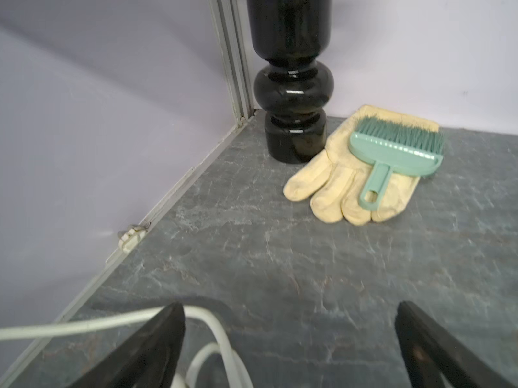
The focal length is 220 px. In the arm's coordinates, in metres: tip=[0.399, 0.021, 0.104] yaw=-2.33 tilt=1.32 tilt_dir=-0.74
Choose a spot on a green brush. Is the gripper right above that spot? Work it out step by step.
Green brush: at (402, 148)
Where the gripper would land: (292, 369)
Error right in the picture: about 0.156 m
Error up in the picture: about 0.220 m
Picture right, in the arm's axes = (cos(yaw), sin(yaw)) = (cos(-2.33), sin(-2.33)) = (-0.688, -0.725)
Picture up, in the arm's axes = (-sin(yaw), cos(yaw)) = (0.725, -0.688)
Move = error right * picture right + error up * picture up = 0.156 * (-0.688, -0.725) + 0.220 * (0.725, -0.688) = (0.052, -0.264) m
New position = tip + move = (0.399, 0.021) + (0.052, -0.264) = (0.451, -0.243) m
Distance to move = sqrt(0.052^2 + (-0.264)^2) = 0.269 m
Lined up (within 0.02 m)? 0.269 >= 0.02, so no
